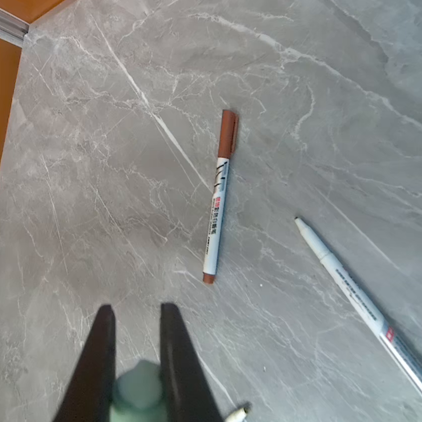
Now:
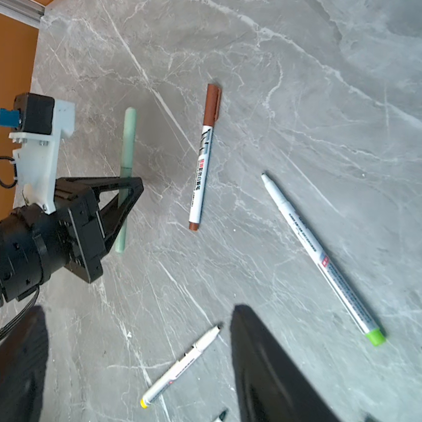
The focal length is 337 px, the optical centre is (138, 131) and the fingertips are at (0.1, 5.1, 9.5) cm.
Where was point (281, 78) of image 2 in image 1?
[314, 105]
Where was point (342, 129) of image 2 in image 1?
[396, 167]
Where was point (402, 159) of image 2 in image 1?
out of view
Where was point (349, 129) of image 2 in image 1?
[406, 166]
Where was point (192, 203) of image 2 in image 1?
[206, 250]
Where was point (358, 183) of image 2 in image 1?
out of view
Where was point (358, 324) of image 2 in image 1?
out of view
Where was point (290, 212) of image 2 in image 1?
[337, 267]
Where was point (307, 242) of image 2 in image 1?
[363, 306]
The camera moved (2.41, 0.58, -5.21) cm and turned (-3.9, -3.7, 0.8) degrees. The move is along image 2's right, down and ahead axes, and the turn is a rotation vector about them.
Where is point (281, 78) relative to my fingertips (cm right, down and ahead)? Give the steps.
Match in image 1: (314, 105)
Lens distortion: small
Without the rotation = (314, 105) rotated by (3.9, 3.7, -0.8) degrees = (344, 78)
Parallax in x = 344 - 281 = 63 px
Pixels from centre = 344 - 138 = 206 px
Depth = (focal length · move right - pixels from centre · move ahead) / parallax = (337 · 2.41 - 206 · (-5.21)) / 63 = (812.17 - (-1073.26)) / 63 = 1885.43 / 63 = 29.9 cm
Right of the camera ≈ 12.7 cm
Down from the camera ≈ -4.4 cm
From the fingertips = (right, down, depth) - fingertips = (12.7, -4.4, 29.9) - (0.1, 5.1, 9.5) = (12.6, -9.5, 20.4) cm
Between the fingers? no
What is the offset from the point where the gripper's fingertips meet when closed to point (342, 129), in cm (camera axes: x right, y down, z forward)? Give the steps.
Match in image 1: (396, 167)
Lens distortion: small
Without the rotation = (396, 167) rotated by (3.9, 3.7, -0.8) degrees = (431, 141)
Parallax in x = 431 - 342 = 89 px
Pixels from centre = 431 - 138 = 293 px
Depth = (focal length · move right - pixels from centre · move ahead) / parallax = (337 · 2.41 - 293 · (-5.21)) / 89 = (812.17 - (-1526.53)) / 89 = 2338.7 / 89 = 26.3 cm
Right of the camera = (x - centre x) · depth / focal length = (342 - 138) · 26.3 / 337 = 15.9 cm
Down from the camera = (y - centre y) · depth / focal length = (129 - 131) · 26.3 / 337 = -0.2 cm
From the fingertips = (right, down, depth) - fingertips = (15.9, -0.2, 26.3) - (0.1, 5.1, 9.5) = (15.8, -5.3, 16.8) cm
Between the fingers? no
